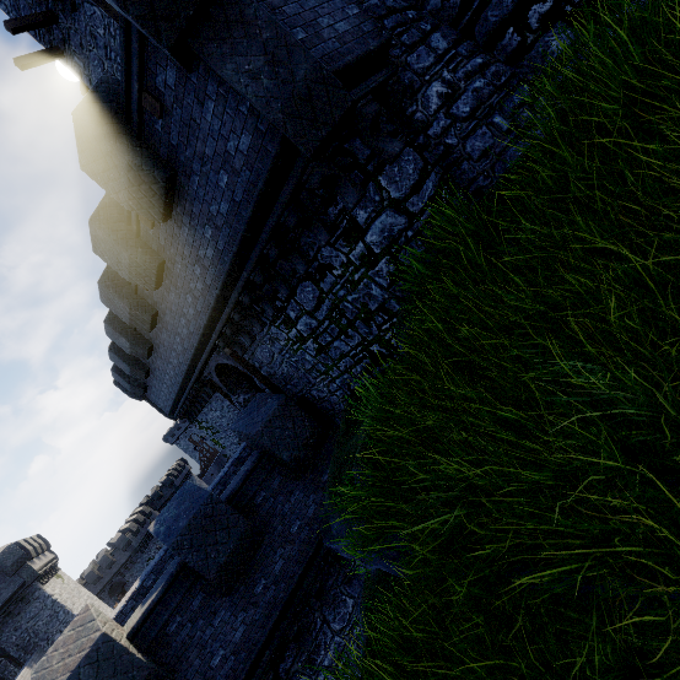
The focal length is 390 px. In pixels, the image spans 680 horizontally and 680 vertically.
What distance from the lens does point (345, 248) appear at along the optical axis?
662 cm

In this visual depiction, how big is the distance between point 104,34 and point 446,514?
1627 cm

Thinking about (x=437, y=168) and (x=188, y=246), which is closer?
(x=437, y=168)

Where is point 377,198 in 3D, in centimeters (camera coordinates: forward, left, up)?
(573, -54, 209)

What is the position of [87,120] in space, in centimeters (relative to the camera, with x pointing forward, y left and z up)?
(623, 421, 365)

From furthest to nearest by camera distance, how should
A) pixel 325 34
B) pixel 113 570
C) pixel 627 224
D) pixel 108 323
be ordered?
pixel 113 570 > pixel 108 323 > pixel 325 34 > pixel 627 224

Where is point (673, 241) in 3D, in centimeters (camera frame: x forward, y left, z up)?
(239, -197, 59)

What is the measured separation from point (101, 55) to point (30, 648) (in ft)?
123

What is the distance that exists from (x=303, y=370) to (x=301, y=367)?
95mm

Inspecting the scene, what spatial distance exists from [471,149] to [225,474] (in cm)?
1235

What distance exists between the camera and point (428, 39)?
19.2ft

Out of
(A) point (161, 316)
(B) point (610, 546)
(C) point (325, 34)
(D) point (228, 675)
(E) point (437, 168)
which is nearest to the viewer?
(B) point (610, 546)

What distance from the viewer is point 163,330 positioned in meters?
12.6

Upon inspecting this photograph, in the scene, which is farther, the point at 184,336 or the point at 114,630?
the point at 184,336

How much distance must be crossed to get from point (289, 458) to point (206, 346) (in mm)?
4365

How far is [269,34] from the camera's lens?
14.9ft

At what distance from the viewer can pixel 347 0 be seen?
571 centimetres

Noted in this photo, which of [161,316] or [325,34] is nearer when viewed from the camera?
[325,34]

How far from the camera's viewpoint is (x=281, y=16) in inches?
191

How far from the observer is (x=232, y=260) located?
7650 millimetres

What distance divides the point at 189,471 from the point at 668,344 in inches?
3475

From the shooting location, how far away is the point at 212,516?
9.03 m

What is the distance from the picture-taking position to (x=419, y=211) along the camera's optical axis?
5.71m
